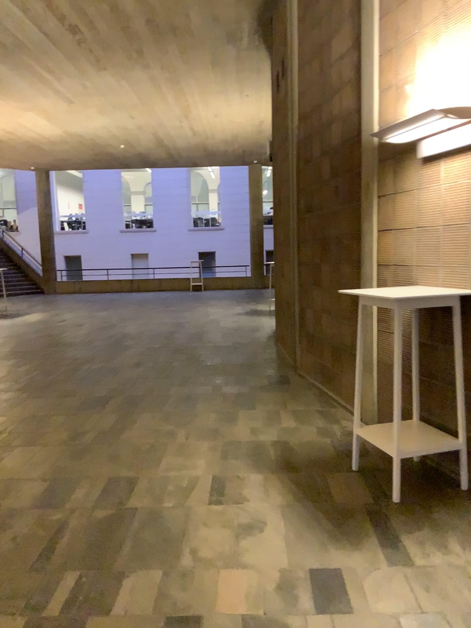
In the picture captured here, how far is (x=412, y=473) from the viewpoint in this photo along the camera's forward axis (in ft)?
10.9

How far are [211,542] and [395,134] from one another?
2.52 meters

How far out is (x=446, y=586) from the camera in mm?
2219

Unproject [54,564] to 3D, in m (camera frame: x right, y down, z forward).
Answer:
(-0.84, 1.20, 2.44)

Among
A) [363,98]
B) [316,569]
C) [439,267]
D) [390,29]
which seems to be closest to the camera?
[316,569]

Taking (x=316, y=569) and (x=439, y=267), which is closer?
(x=316, y=569)

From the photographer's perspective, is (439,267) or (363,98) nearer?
(439,267)

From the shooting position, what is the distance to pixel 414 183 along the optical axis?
11.4 ft

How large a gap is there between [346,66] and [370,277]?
5.97 ft

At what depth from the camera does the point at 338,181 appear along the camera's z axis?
4637mm

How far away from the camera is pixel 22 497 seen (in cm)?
310

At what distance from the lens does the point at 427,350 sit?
11.3 ft

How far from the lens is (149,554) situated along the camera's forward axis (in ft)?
8.20

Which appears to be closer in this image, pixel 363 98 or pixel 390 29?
pixel 390 29

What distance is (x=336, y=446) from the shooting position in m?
3.80

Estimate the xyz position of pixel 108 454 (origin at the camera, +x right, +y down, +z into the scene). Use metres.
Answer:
(-0.91, 1.05, 3.74)

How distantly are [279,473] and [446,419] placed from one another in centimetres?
111

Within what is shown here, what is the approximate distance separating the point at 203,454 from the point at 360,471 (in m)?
1.09

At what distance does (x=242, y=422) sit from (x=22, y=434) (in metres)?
1.78

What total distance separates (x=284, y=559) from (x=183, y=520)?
627 millimetres

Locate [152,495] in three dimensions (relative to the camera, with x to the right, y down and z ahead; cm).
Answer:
(-49, 111, 309)

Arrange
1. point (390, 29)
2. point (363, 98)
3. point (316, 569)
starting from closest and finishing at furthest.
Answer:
point (316, 569) → point (390, 29) → point (363, 98)

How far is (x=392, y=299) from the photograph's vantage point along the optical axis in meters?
2.97
